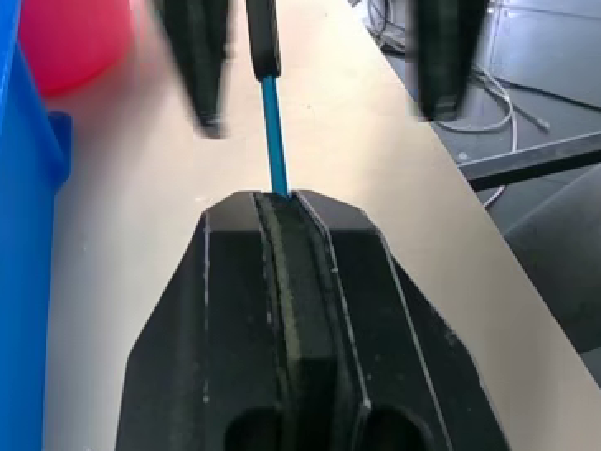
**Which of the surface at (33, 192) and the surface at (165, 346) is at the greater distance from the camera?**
surface at (33, 192)

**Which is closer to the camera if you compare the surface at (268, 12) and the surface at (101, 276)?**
surface at (268, 12)

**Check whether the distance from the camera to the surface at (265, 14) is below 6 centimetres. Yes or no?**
No

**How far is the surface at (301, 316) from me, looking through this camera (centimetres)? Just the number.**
6.4

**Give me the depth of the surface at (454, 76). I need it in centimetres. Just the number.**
11.5

